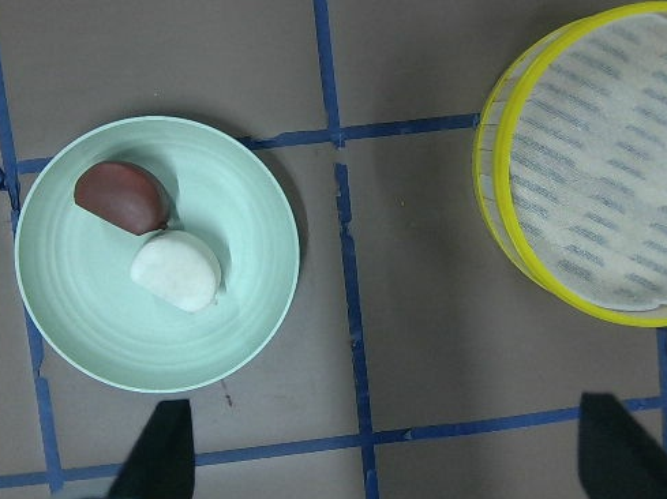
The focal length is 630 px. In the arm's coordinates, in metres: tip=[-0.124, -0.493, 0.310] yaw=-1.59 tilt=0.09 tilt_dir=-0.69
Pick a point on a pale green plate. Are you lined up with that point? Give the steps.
Pale green plate: pixel (112, 329)
Going straight down, the gripper lands at: (329, 243)
Offset right in the image ≈ -0.165 m
Offset up in the image ≈ -0.059 m
Image right, in the arm's axes = (cos(yaw), sin(yaw)) = (cos(-1.59), sin(-1.59)) = (-0.019, -1.000)
Image up, in the arm's axes = (-sin(yaw), cos(yaw)) = (1.000, -0.019)
Move = offset right × image right + offset up × image up = -0.165 × (-0.019, -1.000) + (-0.059) × (1.000, -0.019) = (-0.056, 0.166) m
Target = tip + move = (-0.124, -0.493) + (-0.056, 0.166) = (-0.180, -0.327) m
Distance to move = √((-0.056)² + 0.166²) = 0.175 m
Lined up (within 0.02 m)? 0.175 ≥ 0.02, so no
